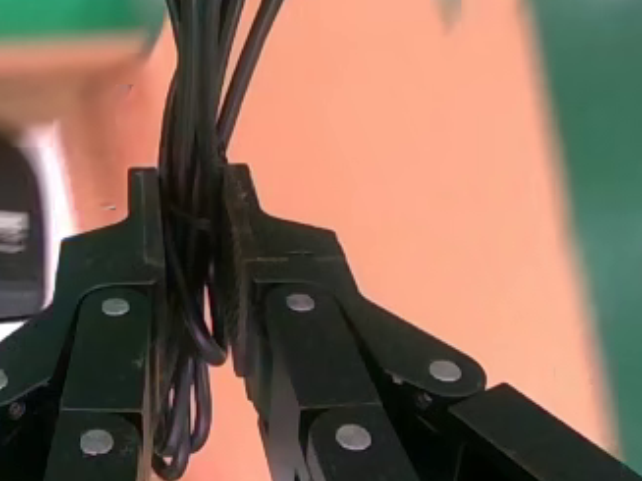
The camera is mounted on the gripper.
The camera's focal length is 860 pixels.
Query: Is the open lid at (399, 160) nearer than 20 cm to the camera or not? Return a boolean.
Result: False
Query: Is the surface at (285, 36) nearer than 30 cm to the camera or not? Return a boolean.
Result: False
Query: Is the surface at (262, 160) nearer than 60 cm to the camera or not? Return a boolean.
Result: True
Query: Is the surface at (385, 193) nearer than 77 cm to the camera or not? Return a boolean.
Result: True
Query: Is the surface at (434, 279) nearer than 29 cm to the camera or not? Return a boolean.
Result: False
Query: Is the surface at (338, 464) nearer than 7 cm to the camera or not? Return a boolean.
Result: False
